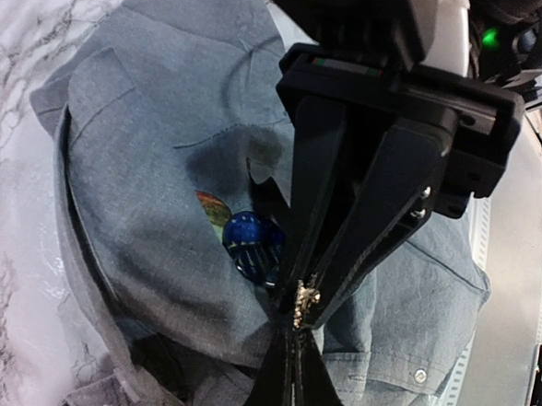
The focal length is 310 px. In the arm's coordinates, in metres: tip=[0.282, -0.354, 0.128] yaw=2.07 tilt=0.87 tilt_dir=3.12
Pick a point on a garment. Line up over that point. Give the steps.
Garment: at (132, 132)
Going straight down, the gripper lands at: (293, 342)
Gap right in the picture ≈ -0.056 m
Gap up in the picture ≈ 0.069 m
Picture right, in the arm's axes = (cos(yaw), sin(yaw)) = (cos(2.07), sin(2.07)) = (-0.479, 0.878)
Picture up, in the arm's axes = (-sin(yaw), cos(yaw)) = (-0.878, -0.479)
Move = gap right * picture right + gap up * picture up = -0.056 * (-0.479, 0.878) + 0.069 * (-0.878, -0.479) = (-0.034, -0.082) m
Target = tip + move = (0.282, -0.354) + (-0.034, -0.082) = (0.248, -0.436) m
Length of the move = sqrt((-0.034)^2 + (-0.082)^2) = 0.089 m
Lined up before moving (within 0.02 m)? 0.089 >= 0.02, so no
